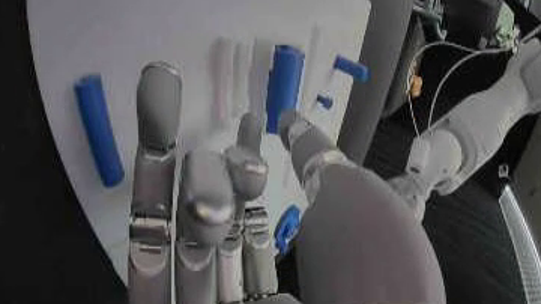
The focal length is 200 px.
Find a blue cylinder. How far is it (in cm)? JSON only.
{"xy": [284, 79], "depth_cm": 15.1}
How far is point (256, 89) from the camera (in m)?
0.171
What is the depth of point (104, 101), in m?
0.078
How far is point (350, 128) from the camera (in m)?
0.454
